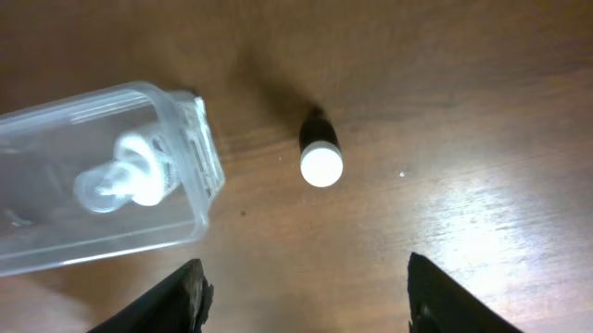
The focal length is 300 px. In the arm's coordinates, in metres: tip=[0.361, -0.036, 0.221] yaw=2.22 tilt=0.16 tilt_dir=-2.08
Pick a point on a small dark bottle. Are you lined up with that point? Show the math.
Small dark bottle: at (321, 163)
Going straight down, the gripper lands at: (305, 168)
Gap right in the image: about 0.011 m
Gap up in the image: about 0.004 m
Image right, in the arm's axes = (cos(yaw), sin(yaw)) = (cos(2.22), sin(2.22)) = (-0.605, 0.797)
Image up, in the arm's axes = (-sin(yaw), cos(yaw)) = (-0.797, -0.605)
Move = gap right * image right + gap up * image up = 0.011 * (-0.605, 0.797) + 0.004 * (-0.797, -0.605) = (-0.010, 0.006) m
Target = tip + move = (0.361, -0.036) + (-0.010, 0.006) = (0.351, -0.030) m
Length of the move = sqrt((-0.010)^2 + 0.006^2) = 0.012 m
Lined up (within 0.02 m)? 0.012 < 0.02, so yes
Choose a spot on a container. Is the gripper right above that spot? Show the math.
Container: at (112, 176)
Going straight down, the gripper lands at: (305, 168)
Gap right in the image: about -0.138 m
Gap up in the image: about -0.008 m
Image right, in the arm's axes = (cos(yaw), sin(yaw)) = (cos(2.22), sin(2.22)) = (-0.605, 0.797)
Image up, in the arm's axes = (-sin(yaw), cos(yaw)) = (-0.797, -0.605)
Move = gap right * image right + gap up * image up = -0.138 * (-0.605, 0.797) + (-0.008) * (-0.797, -0.605) = (0.090, -0.105) m
Target = tip + move = (0.361, -0.036) + (0.090, -0.105) = (0.451, -0.141) m
Length of the move = sqrt(0.090^2 + (-0.105)^2) = 0.138 m
Lined up (within 0.02 m)? 0.138 >= 0.02, so no
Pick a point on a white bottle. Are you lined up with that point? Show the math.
White bottle: at (136, 178)
Going straight down, the gripper lands at: (305, 168)
Gap right in the image: about -0.123 m
Gap up in the image: about -0.011 m
Image right, in the arm's axes = (cos(yaw), sin(yaw)) = (cos(2.22), sin(2.22)) = (-0.605, 0.797)
Image up, in the arm's axes = (-sin(yaw), cos(yaw)) = (-0.797, -0.605)
Move = gap right * image right + gap up * image up = -0.123 * (-0.605, 0.797) + (-0.011) * (-0.797, -0.605) = (0.083, -0.091) m
Target = tip + move = (0.361, -0.036) + (0.083, -0.091) = (0.444, -0.127) m
Length of the move = sqrt(0.083^2 + (-0.091)^2) = 0.123 m
Lined up (within 0.02 m)? 0.123 >= 0.02, so no
